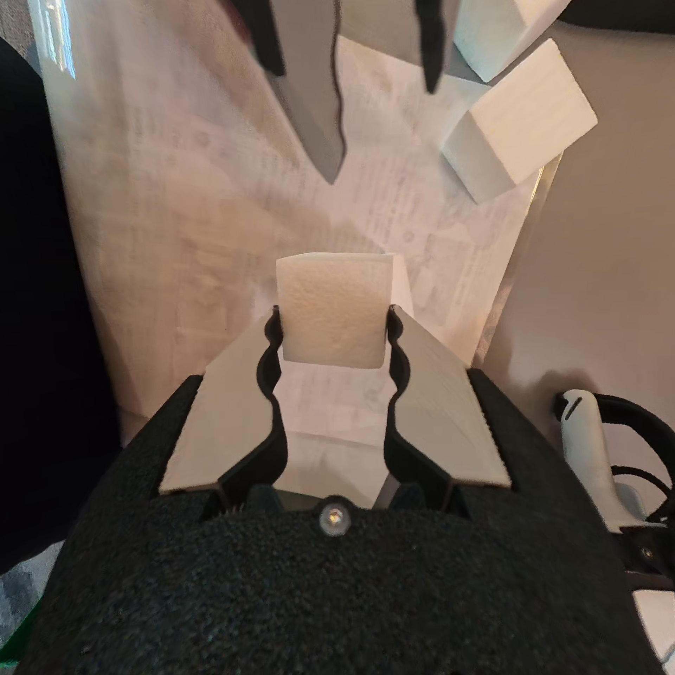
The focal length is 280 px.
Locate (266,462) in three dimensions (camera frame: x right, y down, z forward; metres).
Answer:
(-0.017, 0.031, 0.069)

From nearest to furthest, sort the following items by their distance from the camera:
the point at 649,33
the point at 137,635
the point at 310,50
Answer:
the point at 137,635 → the point at 310,50 → the point at 649,33

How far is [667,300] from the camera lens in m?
0.217

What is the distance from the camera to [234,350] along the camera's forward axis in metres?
0.102

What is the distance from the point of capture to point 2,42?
0.574 feet

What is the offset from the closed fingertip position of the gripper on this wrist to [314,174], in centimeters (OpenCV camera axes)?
(-1.6, -10.1, 4.7)

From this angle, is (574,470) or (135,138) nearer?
(135,138)

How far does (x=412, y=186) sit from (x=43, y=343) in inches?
10.36

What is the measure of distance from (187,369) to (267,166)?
16.3cm

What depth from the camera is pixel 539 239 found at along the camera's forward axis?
20.9 centimetres

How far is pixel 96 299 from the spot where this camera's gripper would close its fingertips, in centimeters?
18.6

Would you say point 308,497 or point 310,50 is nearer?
point 310,50

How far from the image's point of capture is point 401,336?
4.35 inches

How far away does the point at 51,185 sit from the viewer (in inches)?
7.19

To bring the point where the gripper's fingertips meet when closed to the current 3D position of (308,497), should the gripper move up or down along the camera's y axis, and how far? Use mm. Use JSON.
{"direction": "down", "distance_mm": 163}

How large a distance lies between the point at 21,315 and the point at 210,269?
10.6 cm

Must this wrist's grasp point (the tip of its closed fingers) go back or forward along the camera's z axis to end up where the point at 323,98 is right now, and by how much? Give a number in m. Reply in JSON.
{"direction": "back", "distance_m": 0.039}

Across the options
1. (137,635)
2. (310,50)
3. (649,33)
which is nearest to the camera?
(137,635)

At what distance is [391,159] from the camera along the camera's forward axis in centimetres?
19.9

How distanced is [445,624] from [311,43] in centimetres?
15.6

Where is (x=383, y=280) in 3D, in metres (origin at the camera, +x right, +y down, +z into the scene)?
(0.019, -0.023, 0.115)

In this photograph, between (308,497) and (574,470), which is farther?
(308,497)

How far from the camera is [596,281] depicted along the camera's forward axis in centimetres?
21.5

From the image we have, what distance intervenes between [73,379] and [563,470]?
270 millimetres

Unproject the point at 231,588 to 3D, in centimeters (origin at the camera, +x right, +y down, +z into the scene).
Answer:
(-1.6, 3.8, 4.3)

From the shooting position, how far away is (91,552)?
0.165 feet

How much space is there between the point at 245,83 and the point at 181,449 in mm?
224
